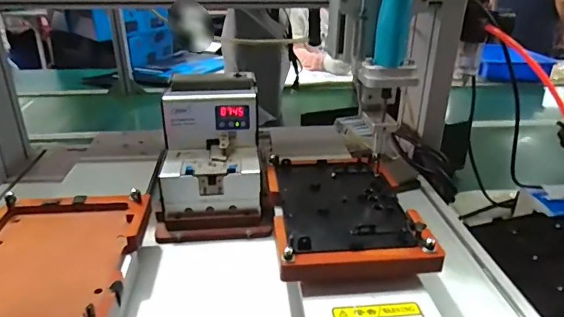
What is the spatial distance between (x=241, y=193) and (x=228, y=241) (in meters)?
0.061

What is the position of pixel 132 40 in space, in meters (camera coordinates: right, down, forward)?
(-0.688, -0.545, 1.982)

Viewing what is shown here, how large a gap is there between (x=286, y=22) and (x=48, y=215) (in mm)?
1006

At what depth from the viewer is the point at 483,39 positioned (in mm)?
637

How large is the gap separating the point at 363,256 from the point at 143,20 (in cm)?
187.0

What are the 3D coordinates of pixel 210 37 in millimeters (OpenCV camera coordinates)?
(-403, -688, 2443)

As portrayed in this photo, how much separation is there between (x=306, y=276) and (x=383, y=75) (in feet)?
0.767

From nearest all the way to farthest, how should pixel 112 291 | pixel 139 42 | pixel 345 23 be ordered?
1. pixel 112 291
2. pixel 345 23
3. pixel 139 42

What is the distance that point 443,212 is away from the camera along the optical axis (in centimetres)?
60.0

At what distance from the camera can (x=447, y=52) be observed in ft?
2.077

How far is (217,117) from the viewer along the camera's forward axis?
0.582 m

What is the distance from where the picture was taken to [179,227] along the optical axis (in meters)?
0.544

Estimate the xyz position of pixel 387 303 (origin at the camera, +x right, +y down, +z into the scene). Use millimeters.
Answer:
(98, 135, 402)

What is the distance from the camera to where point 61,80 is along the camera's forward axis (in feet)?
7.867

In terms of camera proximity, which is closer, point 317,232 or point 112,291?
point 112,291

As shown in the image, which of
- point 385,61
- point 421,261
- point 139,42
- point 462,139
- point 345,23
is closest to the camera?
point 421,261

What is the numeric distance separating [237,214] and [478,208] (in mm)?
544

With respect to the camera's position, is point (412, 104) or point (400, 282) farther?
point (412, 104)

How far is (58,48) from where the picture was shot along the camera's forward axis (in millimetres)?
2239

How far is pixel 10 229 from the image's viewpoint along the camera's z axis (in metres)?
0.466

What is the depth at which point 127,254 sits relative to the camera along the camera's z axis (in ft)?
1.455

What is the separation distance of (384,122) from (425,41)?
21.9 centimetres

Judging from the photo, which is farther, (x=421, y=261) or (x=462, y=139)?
(x=462, y=139)
